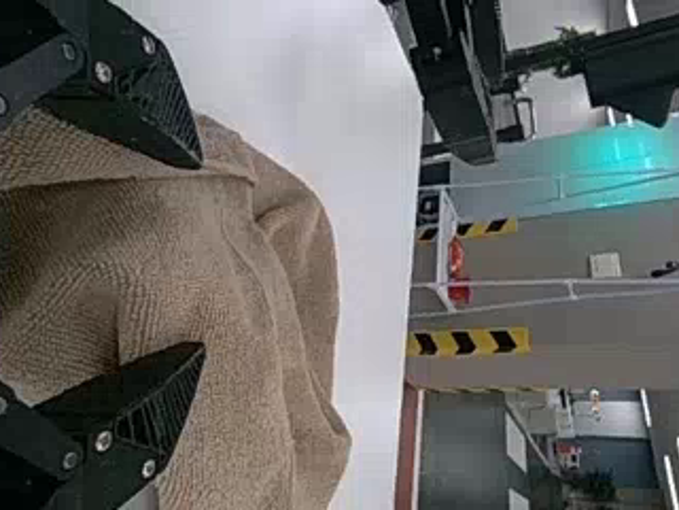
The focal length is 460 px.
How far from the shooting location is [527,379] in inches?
96.95

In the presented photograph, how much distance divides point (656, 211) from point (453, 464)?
2493mm

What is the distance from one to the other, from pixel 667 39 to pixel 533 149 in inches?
42.01

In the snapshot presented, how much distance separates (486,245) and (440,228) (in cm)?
38.8

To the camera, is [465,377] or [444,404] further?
[444,404]

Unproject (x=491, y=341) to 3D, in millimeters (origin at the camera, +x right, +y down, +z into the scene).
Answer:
(719, 407, 2131)

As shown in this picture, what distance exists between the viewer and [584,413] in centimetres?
1280.4

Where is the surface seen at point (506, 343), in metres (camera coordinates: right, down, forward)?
(0.779, 0.412, 2.099)

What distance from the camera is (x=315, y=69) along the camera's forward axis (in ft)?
1.577

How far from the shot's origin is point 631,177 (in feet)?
7.298

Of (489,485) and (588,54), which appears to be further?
(489,485)

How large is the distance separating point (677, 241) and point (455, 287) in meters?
1.009

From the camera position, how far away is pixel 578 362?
6.991 ft

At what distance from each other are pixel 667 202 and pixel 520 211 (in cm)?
67.2

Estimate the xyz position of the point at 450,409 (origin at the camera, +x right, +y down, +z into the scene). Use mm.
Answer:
(917, 1263, 3722)

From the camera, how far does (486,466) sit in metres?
4.677

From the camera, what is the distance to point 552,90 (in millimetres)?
7819

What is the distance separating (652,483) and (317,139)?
49.554 feet

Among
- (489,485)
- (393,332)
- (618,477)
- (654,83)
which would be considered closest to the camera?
(393,332)

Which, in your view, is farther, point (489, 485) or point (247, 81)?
point (489, 485)

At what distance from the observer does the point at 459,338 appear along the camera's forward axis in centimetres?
220.0

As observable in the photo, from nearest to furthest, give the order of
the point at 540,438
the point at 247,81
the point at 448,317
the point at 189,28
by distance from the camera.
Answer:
the point at 189,28, the point at 247,81, the point at 448,317, the point at 540,438

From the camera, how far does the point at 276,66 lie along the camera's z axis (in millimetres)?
418
